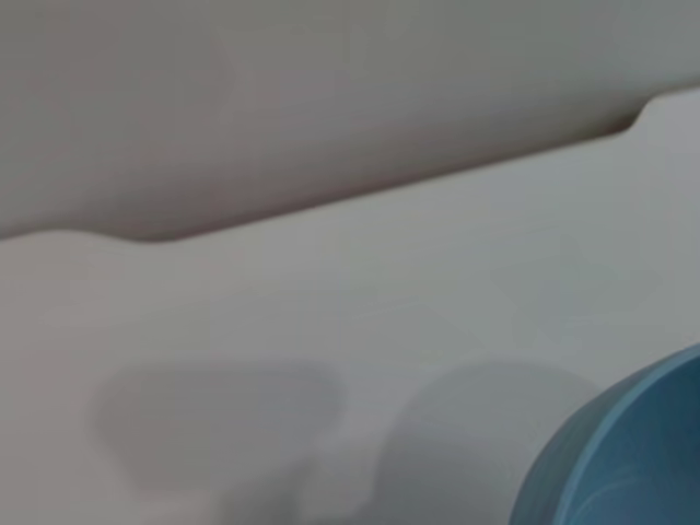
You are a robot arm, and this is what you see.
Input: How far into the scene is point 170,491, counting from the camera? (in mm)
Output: 271 mm.
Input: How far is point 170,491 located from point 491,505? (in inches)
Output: 5.3 in.
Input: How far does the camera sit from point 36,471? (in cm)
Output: 26.8 cm.
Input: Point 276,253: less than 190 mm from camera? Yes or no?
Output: No.
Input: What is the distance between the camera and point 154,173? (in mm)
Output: 341 mm.
